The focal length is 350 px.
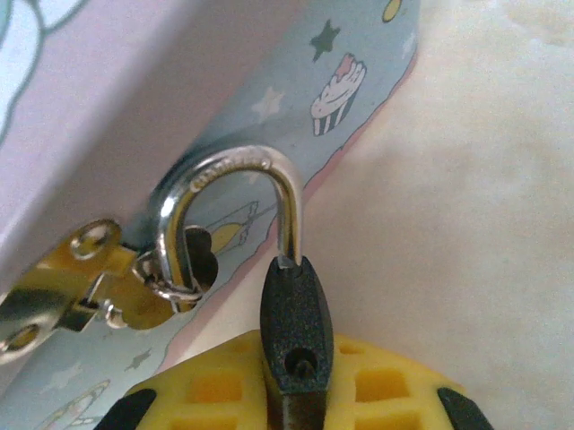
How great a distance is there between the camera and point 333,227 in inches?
3.91

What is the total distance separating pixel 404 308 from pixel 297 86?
2.40 inches

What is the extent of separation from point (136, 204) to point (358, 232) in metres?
0.062

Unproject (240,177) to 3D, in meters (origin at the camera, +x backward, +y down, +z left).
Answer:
(-0.074, -0.009, 0.010)

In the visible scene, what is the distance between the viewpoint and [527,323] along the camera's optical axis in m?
0.083

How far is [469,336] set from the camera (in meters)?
0.086

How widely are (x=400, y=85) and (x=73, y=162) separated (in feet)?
0.286

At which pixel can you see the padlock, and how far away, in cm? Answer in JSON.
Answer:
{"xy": [290, 202], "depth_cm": 7.6}

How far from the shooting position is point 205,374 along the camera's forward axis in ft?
0.233

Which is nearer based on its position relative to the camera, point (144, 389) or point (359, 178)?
point (144, 389)

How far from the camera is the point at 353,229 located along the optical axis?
0.320ft

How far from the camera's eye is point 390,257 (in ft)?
0.308

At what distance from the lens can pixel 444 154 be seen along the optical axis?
3.68 inches

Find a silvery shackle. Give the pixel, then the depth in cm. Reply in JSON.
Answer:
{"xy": [235, 163], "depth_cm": 6.0}

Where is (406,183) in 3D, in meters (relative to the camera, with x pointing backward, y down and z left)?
(-0.095, -0.010, -0.032)

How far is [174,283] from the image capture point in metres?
0.065

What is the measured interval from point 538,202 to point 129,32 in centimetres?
9.3

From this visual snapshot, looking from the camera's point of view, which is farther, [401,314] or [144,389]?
[401,314]

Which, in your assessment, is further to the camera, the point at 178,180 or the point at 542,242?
the point at 542,242
